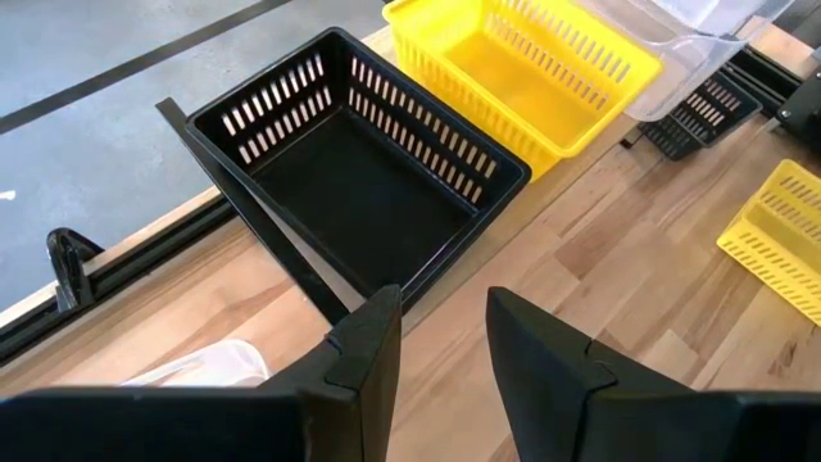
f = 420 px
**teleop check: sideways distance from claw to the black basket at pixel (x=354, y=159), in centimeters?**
Should be 5.1 centimeters to the left.

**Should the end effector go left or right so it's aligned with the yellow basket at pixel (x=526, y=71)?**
I'm going with right.

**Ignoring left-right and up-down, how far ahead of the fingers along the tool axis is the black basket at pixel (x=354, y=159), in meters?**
0.189 meters from the fingertips.

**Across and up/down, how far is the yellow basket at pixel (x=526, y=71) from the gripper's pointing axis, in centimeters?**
The gripper should go 8.5 centimeters to the right and 6.6 centimeters up.

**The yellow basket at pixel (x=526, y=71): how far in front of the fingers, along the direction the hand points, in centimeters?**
28.1 centimeters more.

